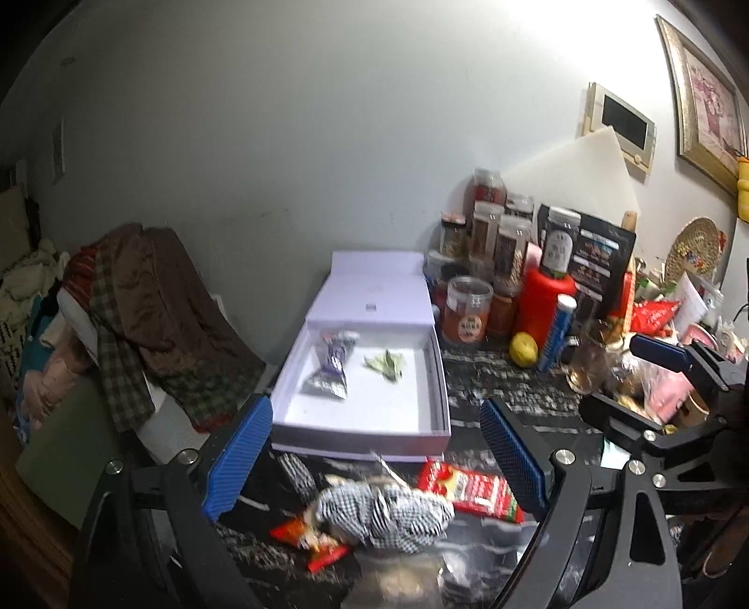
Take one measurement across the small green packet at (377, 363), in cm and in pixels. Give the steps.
True size: about 7.0 cm
Endpoints: (363, 361), (403, 369)
Size in the image = sqrt((403 - 363)^2 + (369 - 361)^2) = 41 px
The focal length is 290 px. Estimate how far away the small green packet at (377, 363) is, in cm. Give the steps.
Depth = focal length * true size / size in the image = 290 * 7.0 / 41 = 49.5 cm
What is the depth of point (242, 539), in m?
0.222
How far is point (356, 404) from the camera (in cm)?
40.6
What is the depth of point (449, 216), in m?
0.589
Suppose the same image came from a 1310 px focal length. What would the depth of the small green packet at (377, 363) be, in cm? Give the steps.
Depth = focal length * true size / size in the image = 1310 * 7.0 / 41 = 223.7 cm
